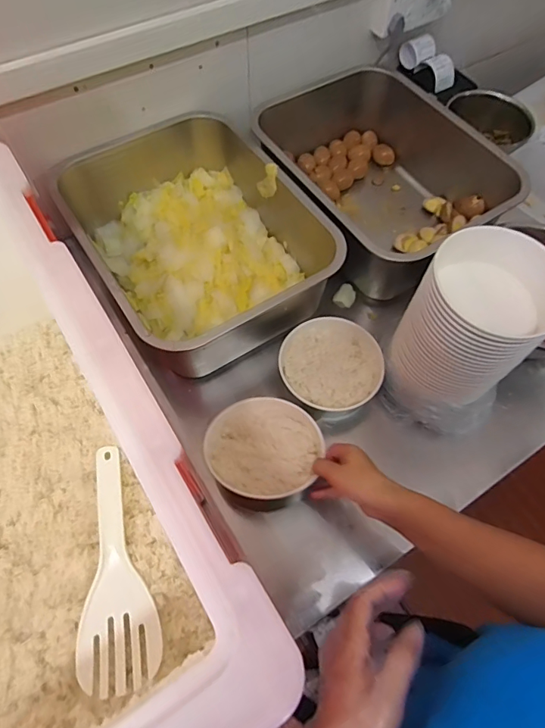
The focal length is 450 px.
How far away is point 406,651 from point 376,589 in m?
0.061

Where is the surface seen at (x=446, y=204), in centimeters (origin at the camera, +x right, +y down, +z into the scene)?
(35.2, -32.1, 91.1)

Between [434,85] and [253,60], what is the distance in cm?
40.6

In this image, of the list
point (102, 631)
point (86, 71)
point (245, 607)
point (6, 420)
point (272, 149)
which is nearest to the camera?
point (245, 607)

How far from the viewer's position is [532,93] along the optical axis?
3.680ft

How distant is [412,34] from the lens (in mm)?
975

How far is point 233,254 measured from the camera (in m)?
0.802

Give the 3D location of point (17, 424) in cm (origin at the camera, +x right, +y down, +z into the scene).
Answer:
(-35.0, 8.4, 62.2)

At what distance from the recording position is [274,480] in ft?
1.955

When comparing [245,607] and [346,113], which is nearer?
[245,607]

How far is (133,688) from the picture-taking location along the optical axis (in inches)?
18.93

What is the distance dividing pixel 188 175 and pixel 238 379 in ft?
1.394

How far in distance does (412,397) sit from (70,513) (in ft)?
1.643

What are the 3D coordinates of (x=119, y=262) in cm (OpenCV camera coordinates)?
(-27.8, -18.4, 83.1)

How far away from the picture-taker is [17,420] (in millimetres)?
623

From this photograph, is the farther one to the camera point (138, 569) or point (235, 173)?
point (235, 173)

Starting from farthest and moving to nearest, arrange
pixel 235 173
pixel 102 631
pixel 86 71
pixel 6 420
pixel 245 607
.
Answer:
pixel 235 173, pixel 86 71, pixel 6 420, pixel 102 631, pixel 245 607

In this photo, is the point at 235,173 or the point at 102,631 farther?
the point at 235,173

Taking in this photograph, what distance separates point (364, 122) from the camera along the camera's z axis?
0.995m

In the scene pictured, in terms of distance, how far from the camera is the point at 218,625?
0.309 metres

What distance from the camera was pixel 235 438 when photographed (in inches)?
25.96

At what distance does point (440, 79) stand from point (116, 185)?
706mm

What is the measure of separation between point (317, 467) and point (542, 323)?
33.8 centimetres
